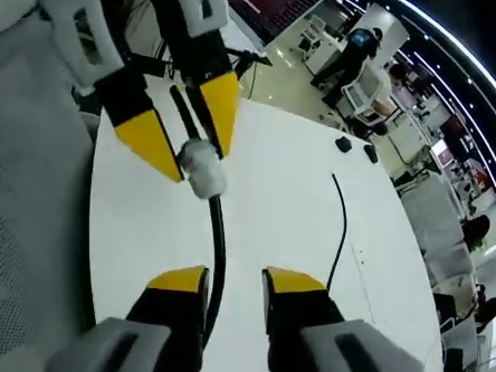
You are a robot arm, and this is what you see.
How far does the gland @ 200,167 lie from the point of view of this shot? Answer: 11.3 cm
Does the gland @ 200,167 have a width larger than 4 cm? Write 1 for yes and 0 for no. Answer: 0
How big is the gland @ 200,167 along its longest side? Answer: 3.3 cm
